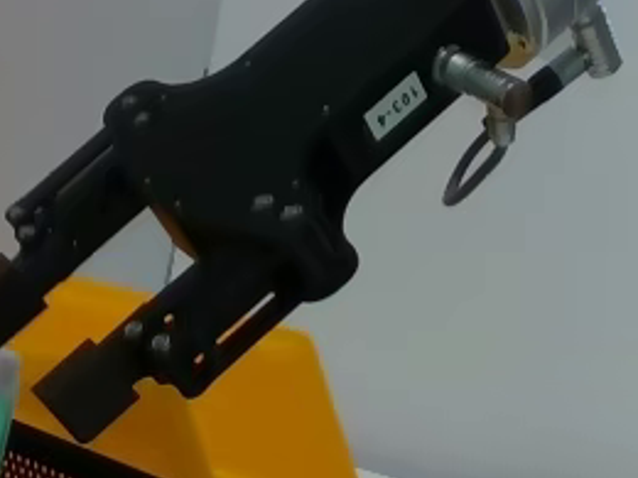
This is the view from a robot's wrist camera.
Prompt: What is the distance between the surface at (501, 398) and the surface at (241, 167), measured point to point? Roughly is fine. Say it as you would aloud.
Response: fifty-two centimetres

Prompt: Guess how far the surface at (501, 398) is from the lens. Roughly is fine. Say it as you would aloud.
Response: eighty-five centimetres

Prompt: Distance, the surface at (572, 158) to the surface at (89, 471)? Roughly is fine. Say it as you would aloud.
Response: fifty centimetres

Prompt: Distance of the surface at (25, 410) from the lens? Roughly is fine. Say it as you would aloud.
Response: forty-five centimetres

